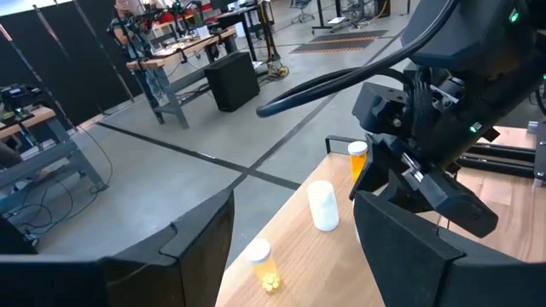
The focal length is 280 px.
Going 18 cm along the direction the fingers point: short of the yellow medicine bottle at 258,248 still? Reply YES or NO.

NO

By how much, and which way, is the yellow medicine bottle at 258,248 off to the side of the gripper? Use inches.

left: 1.1 in

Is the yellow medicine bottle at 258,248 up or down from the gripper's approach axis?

down

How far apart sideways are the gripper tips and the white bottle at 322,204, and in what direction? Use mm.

right: 48 mm

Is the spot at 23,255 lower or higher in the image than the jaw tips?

lower

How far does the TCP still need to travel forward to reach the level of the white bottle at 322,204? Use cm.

roughly 20.2 cm

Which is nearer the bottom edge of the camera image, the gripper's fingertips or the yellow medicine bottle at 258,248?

the yellow medicine bottle at 258,248

